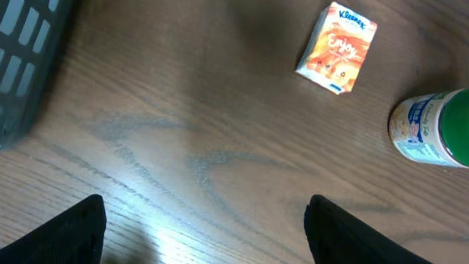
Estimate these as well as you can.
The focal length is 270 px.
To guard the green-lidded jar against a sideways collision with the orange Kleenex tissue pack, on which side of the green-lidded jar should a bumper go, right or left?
left

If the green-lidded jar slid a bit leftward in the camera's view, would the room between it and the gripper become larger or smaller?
smaller

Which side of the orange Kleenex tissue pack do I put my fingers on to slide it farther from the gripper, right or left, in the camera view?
left

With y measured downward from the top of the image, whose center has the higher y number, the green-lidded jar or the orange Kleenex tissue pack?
the green-lidded jar

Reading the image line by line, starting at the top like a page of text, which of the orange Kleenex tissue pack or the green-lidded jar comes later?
the green-lidded jar

